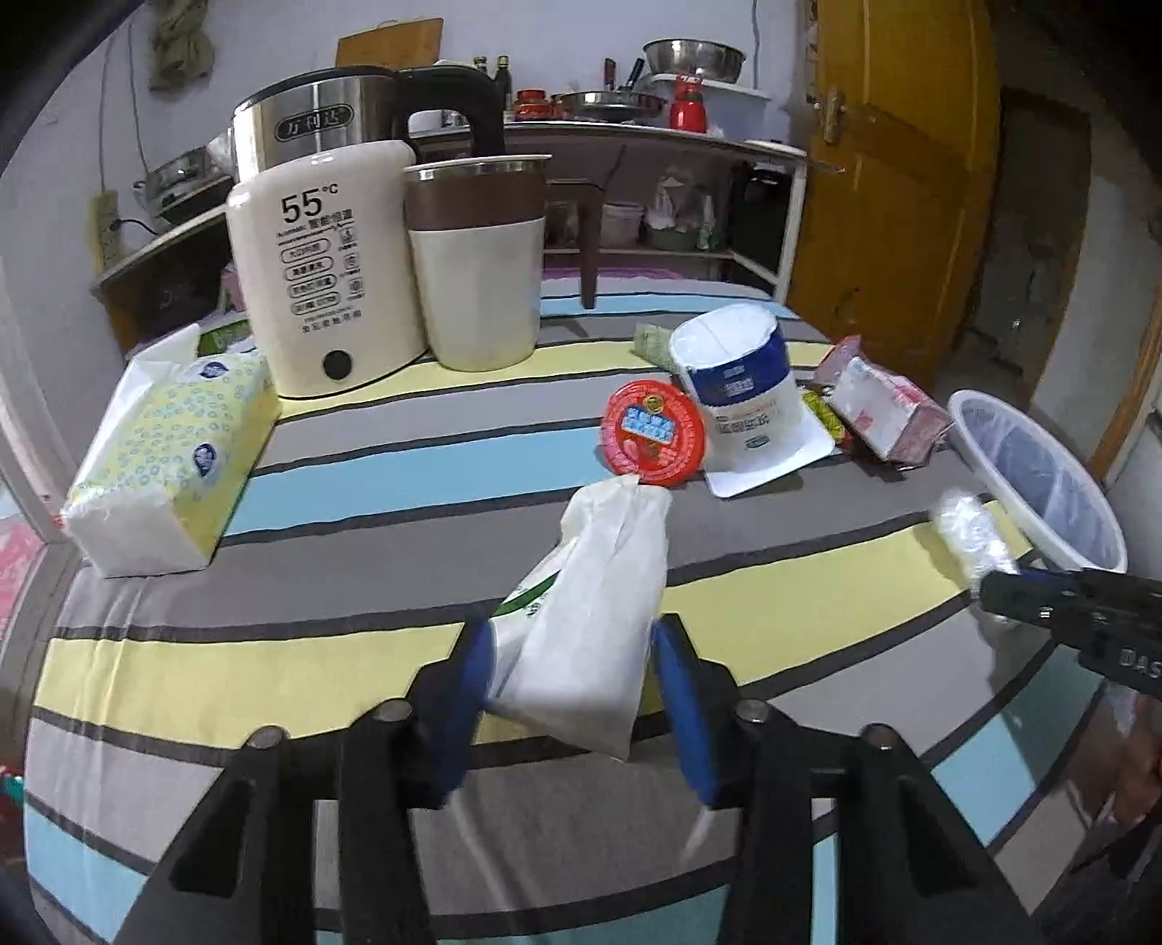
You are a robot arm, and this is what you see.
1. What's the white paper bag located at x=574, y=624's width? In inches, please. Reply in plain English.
Looks like 1.5 inches.
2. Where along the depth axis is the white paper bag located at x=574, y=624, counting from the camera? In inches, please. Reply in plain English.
I'd estimate 4.3 inches.
